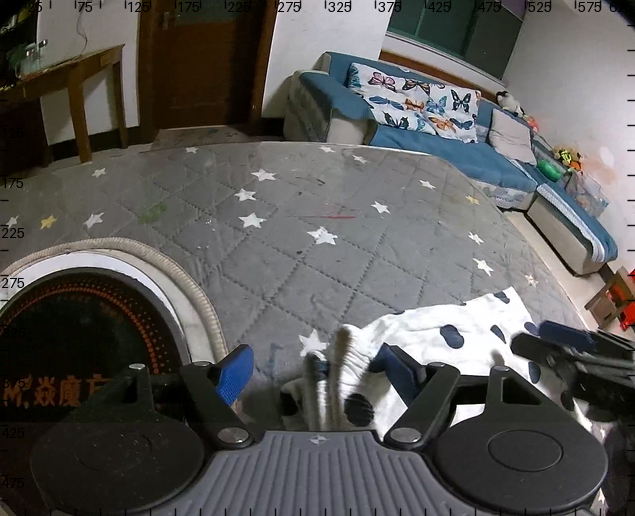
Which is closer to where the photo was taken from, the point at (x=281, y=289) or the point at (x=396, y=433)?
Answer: The point at (x=396, y=433)
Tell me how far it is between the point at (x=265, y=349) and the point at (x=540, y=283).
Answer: 0.361 m
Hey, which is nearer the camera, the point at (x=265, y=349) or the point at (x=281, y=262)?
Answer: The point at (x=265, y=349)
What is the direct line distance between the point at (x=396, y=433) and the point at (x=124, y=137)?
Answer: 2.258 m
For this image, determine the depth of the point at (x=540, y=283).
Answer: 0.320 m
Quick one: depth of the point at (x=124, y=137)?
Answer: 1.537 m
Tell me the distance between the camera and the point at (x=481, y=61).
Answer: 2.214 m
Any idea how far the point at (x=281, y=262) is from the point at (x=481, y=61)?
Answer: 3.598 m
